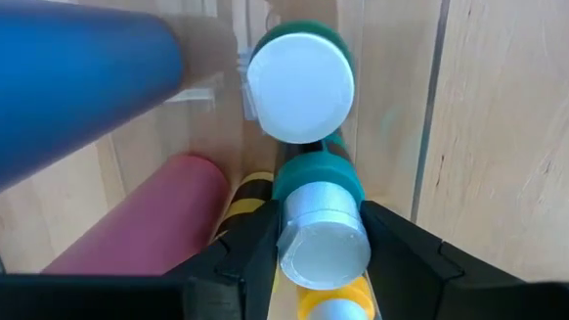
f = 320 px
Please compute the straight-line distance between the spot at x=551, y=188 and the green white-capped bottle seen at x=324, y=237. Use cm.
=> 19
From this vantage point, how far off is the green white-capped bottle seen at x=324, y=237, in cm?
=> 9
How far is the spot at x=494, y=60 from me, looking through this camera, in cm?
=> 16
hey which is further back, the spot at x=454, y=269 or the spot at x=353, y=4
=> spot at x=353, y=4
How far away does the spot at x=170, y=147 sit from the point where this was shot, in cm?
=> 19
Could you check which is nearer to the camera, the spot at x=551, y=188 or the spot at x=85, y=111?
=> spot at x=85, y=111
